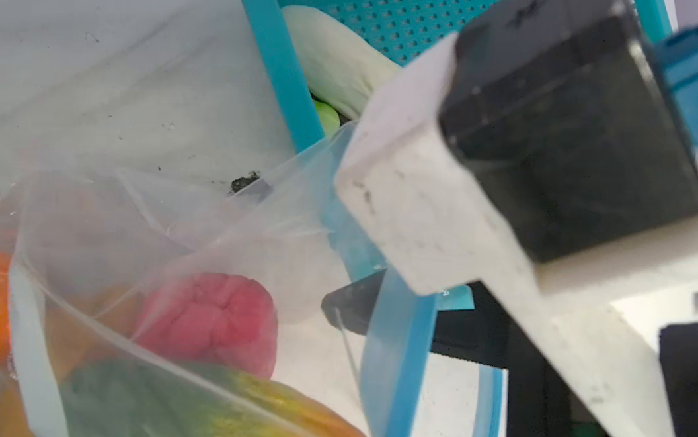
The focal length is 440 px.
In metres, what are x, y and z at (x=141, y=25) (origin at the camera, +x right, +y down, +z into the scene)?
(-0.127, -0.113, 0.299)

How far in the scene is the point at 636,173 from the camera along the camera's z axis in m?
0.052

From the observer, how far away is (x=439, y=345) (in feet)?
0.566

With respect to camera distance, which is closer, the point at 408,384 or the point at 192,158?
the point at 408,384

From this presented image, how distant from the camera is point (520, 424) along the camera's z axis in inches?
3.82

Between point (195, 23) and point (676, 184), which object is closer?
point (676, 184)

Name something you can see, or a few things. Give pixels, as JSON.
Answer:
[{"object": "light blue zipper", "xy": [394, 353]}]

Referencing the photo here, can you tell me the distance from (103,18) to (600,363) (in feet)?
1.048

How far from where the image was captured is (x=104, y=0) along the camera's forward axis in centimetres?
29.2

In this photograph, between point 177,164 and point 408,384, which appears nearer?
point 408,384

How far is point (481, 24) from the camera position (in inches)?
2.47

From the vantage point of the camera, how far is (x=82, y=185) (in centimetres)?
27.8

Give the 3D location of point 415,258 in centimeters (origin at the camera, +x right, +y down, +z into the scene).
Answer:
(1.1, 0.6, 6.8)

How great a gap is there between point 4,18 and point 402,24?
0.261 m

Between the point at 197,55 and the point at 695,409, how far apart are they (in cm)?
31.3

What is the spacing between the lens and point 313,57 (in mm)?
292

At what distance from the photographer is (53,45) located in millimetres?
280

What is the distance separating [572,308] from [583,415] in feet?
0.148
